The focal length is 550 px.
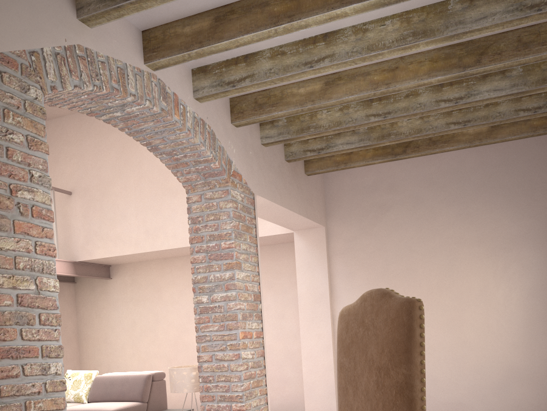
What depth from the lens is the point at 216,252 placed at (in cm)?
432

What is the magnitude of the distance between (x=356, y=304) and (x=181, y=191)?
5377mm

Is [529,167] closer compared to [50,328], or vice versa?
[50,328]

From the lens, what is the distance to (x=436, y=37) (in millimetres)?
3436

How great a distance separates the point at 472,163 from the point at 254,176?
2.52 meters

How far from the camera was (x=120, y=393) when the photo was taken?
6.08 meters

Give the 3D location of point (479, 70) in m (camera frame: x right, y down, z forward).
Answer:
(1.35, -0.86, 3.86)

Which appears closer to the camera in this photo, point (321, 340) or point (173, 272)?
point (321, 340)

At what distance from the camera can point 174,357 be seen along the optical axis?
776 cm

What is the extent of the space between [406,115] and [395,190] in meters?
1.77

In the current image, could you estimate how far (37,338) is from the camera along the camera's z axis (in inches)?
94.4

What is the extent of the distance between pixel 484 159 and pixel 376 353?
4391mm

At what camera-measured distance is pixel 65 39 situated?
9.78ft

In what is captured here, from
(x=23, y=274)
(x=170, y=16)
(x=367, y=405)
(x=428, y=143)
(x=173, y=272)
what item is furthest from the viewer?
(x=173, y=272)

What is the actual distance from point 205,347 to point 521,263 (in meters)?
3.38

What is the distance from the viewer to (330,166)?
5.87m

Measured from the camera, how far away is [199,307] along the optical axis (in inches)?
169

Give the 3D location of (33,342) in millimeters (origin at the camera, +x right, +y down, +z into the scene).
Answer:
(-1052, 588, 2380)

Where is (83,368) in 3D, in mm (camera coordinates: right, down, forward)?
(-2970, 2495, 8380)

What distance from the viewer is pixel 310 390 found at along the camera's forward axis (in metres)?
6.08

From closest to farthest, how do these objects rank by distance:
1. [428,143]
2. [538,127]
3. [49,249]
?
[49,249], [538,127], [428,143]

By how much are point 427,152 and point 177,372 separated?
314 centimetres

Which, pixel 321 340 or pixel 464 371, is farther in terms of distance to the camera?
pixel 321 340
